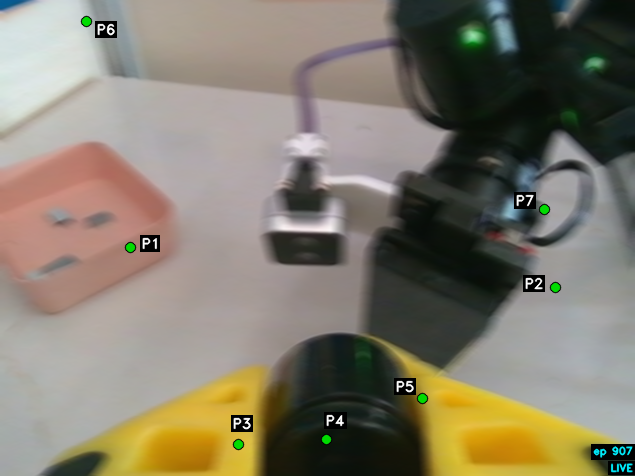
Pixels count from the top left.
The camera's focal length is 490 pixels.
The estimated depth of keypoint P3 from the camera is 68 millimeters.
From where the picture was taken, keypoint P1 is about 393 millimeters away.
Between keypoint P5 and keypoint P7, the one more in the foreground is keypoint P5.
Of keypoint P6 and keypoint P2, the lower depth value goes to keypoint P2.
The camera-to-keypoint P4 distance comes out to 70 millimeters.
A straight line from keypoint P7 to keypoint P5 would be 453 millimeters long.
